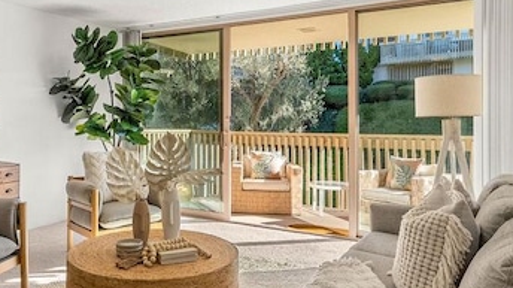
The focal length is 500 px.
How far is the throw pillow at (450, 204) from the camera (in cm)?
202.1
